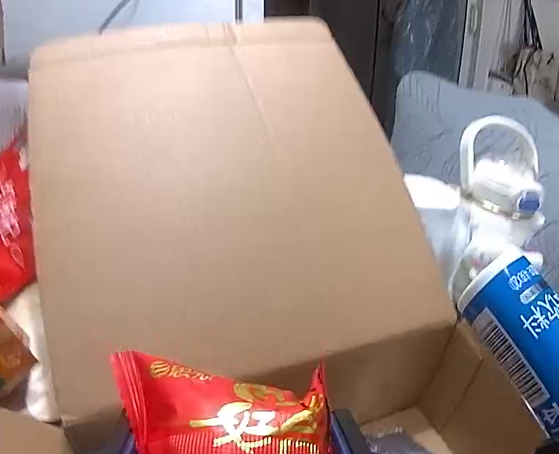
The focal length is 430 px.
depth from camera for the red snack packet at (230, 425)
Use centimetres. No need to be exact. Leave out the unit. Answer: 9
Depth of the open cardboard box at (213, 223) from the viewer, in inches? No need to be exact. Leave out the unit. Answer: 9
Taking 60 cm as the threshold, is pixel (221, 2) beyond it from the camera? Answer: yes
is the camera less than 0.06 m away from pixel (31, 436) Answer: no
